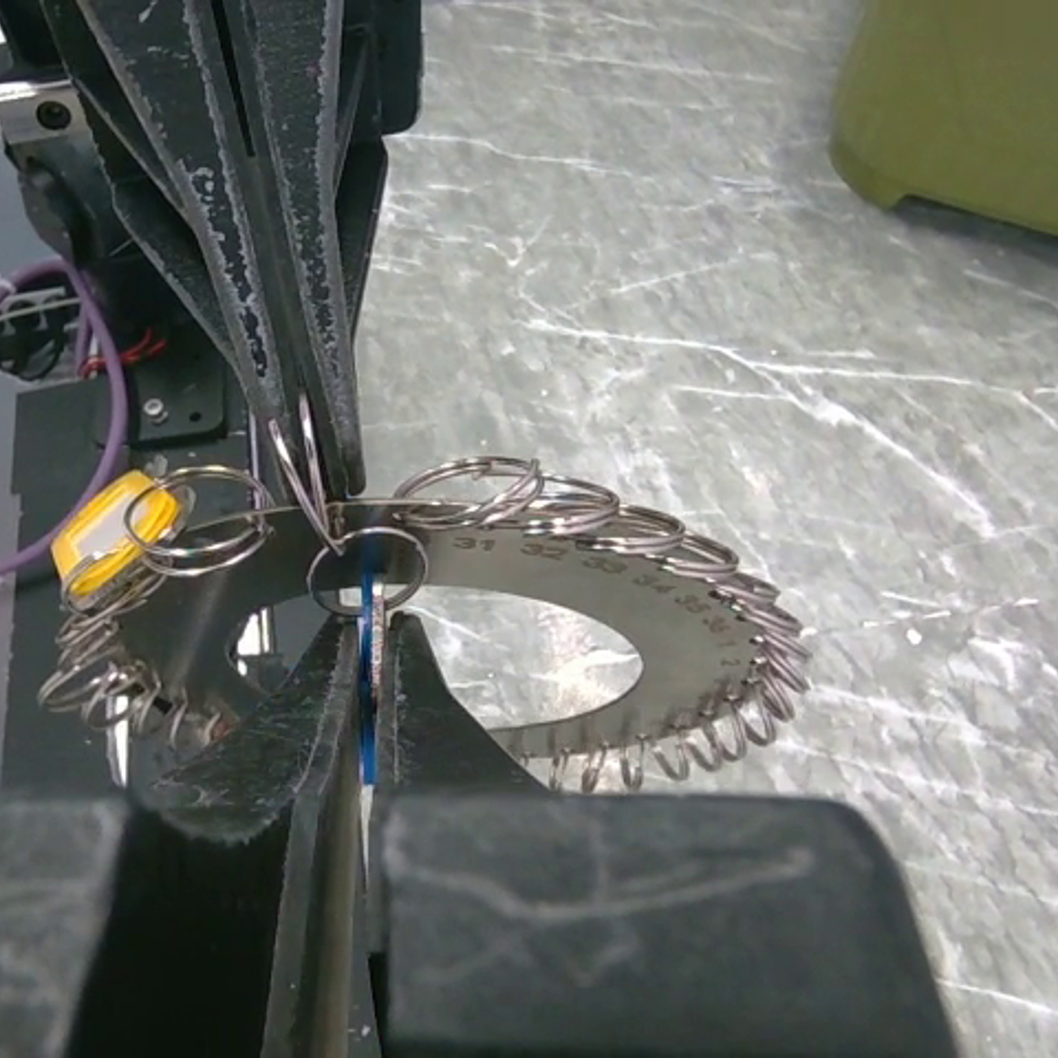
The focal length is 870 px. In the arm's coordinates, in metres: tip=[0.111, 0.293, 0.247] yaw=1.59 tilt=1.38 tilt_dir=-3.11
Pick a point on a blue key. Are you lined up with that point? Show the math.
Blue key: at (366, 629)
Where the gripper would land if lowered vertically: (373, 632)
Error right in the picture ≈ 0.001 m
Error up in the picture ≈ -0.005 m
Picture right, in the arm's axes = (cos(yaw), sin(yaw)) = (cos(1.59), sin(1.59)) = (-0.019, 1.000)
Picture up, in the arm's axes = (-sin(yaw), cos(yaw)) = (-1.000, -0.019)
Move = error right · picture right + error up · picture up = 0.001 · (-0.019, 1.000) + (-0.005) · (-1.000, -0.019) = (0.005, 0.001) m
Goal = tip + move = (0.111, 0.293) + (0.005, 0.001) = (0.116, 0.294) m
Length of the move = √(0.005² + 0.001²) = 0.005 m
Lined up (within 0.02 m)? 0.005 < 0.02, so yes
